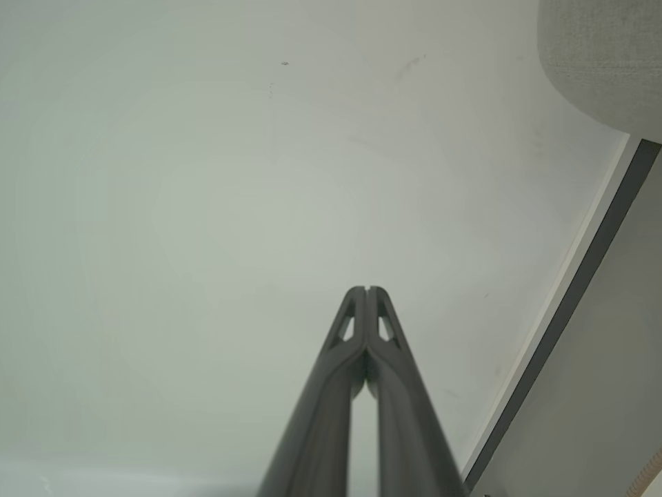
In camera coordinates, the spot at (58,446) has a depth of 33.3 in.
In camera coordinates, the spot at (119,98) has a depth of 19.7 in.
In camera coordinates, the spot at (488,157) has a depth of 20.3 in.
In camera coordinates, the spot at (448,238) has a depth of 22.7 in.
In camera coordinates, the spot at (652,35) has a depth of 7.4 in.
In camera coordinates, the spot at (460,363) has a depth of 27.5 in.
